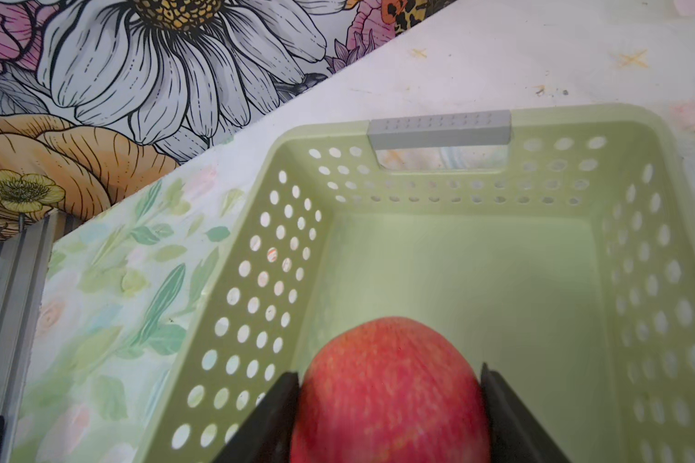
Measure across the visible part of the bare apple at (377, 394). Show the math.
Actual size ≈ 4.8 cm
Edge pixels: (300, 394), (481, 394)
Apparent size = 481 - 300 = 181 px
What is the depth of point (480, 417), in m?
0.079
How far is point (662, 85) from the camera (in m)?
0.247
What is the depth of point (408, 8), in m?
0.402
